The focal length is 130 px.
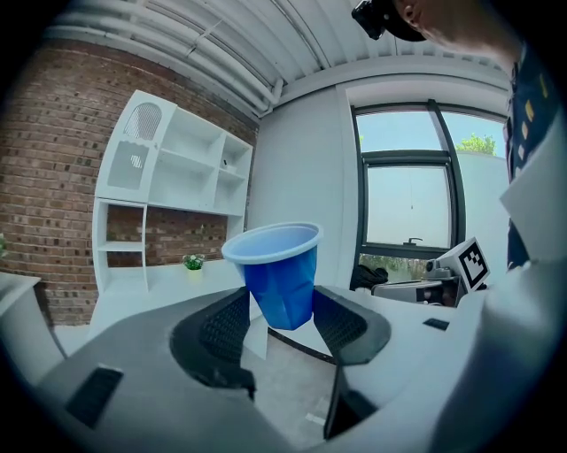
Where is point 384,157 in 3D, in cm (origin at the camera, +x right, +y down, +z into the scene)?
(92.4, -62.1, 99.1)

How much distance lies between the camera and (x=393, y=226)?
0.99 metres

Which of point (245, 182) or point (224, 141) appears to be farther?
point (245, 182)

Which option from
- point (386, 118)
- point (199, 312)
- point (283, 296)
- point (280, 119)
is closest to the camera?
point (199, 312)

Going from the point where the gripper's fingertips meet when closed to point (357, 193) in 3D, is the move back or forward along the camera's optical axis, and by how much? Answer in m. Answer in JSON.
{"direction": "forward", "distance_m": 0.805}

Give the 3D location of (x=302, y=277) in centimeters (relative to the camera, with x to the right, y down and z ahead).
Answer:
(1.2, 3.5, 8.6)

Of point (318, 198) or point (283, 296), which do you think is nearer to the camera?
point (283, 296)

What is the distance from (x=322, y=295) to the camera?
0.08 metres

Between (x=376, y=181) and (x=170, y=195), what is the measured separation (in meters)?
1.75

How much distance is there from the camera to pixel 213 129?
841 millimetres

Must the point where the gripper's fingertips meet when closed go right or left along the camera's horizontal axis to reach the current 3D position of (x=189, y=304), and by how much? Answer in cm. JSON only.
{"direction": "left", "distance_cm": 6.4}

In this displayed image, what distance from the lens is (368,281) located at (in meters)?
0.96

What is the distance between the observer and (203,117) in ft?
3.20

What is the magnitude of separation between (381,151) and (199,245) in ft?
6.24

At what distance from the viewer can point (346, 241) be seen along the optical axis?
0.94 metres

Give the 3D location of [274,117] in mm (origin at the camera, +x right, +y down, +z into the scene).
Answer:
(-129, -1411, 1468)

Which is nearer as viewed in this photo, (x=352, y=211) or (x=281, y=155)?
(x=352, y=211)

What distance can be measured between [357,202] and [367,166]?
0.51 metres

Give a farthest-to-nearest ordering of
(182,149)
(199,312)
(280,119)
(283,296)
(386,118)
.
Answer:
(280,119)
(386,118)
(182,149)
(283,296)
(199,312)

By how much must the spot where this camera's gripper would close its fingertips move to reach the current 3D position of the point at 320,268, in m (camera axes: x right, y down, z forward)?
(0.287, 0.304, 0.932)

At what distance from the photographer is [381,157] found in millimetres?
1007

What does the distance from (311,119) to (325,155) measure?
0.50 m

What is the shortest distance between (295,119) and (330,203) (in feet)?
3.52

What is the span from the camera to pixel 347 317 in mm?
60

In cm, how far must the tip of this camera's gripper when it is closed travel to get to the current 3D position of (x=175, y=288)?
95.9

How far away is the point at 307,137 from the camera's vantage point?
1.18 m

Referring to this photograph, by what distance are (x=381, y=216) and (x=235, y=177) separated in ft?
4.37
